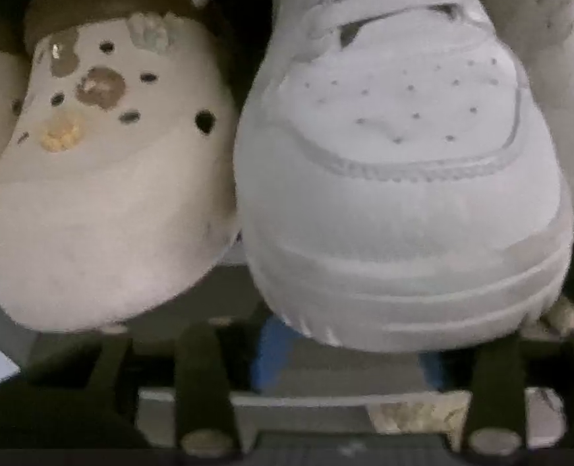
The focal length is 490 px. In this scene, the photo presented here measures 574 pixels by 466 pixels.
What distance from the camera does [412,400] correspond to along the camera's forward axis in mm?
333

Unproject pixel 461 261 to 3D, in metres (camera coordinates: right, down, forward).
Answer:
(0.035, 0.006, 0.094)

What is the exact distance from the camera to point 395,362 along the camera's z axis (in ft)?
1.14

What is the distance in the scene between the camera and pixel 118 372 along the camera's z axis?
3.44 inches

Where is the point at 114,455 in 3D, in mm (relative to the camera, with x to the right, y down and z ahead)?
(-25, 31, 61)

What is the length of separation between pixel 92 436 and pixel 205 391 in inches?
0.89

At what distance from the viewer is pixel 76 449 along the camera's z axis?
0.06m

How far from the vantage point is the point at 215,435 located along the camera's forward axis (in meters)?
0.07

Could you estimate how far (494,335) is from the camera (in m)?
0.10

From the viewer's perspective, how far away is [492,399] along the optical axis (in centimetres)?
7.4

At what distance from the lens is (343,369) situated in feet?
1.15

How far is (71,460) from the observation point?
59 millimetres

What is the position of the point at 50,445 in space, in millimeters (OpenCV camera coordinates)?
(-36, 32, 62)
